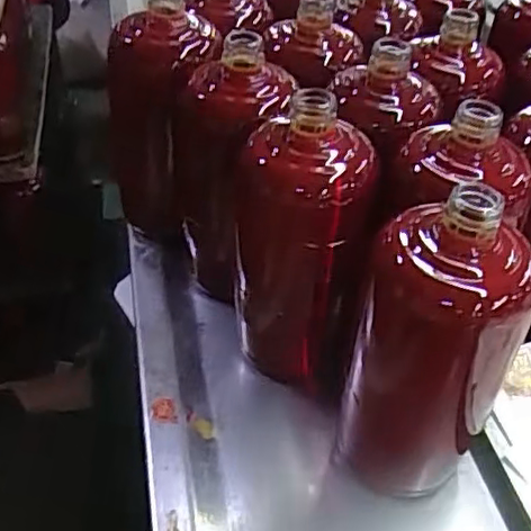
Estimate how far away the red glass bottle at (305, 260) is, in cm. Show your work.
Edge pixels: (325, 90), (268, 377)
Actual span: about 18.3 cm
Apparent span = sqrt((325 - 268)^2 + (377 - 90)^2) = 293 px
Focal length: about 700 px
Distance = focal length * actual span / apparent span = 700 * 18.3 / 293 = 43.7 cm
